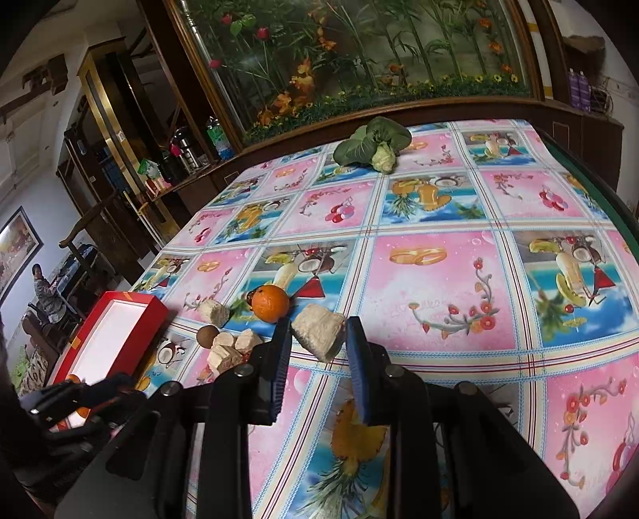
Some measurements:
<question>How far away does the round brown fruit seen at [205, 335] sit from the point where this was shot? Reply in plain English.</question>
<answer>Along the camera's viewing axis, the round brown fruit seen at [205, 335] is 8.1 inches out.</answer>
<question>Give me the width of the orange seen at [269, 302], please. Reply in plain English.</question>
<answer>In reality, the orange seen at [269, 302] is 1.3 inches wide.</answer>
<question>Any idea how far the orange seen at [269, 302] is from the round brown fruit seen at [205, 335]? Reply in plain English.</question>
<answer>A straight line from the orange seen at [269, 302] to the round brown fruit seen at [205, 335] would be 2.9 inches long.</answer>
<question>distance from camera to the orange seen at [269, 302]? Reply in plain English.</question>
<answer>The orange seen at [269, 302] sits 7.9 inches from the camera.</answer>
